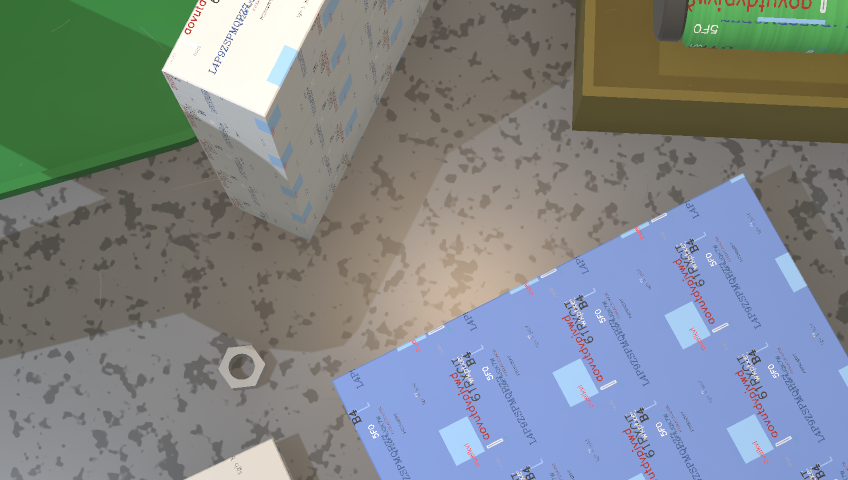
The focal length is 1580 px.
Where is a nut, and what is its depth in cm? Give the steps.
Pixel: (228, 364)
Edges: (228, 348), (256, 387)
Size in pixels = sqrt((256 - 228)^2 + (387 - 348)^2) = 48 px
Actual size: about 3.0 cm
Depth = focal length * actual size / size in pixels = 1580 * 3.0 / 48 = 98.8 cm
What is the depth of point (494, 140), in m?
1.03
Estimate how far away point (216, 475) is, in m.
0.95
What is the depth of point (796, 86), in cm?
103.1
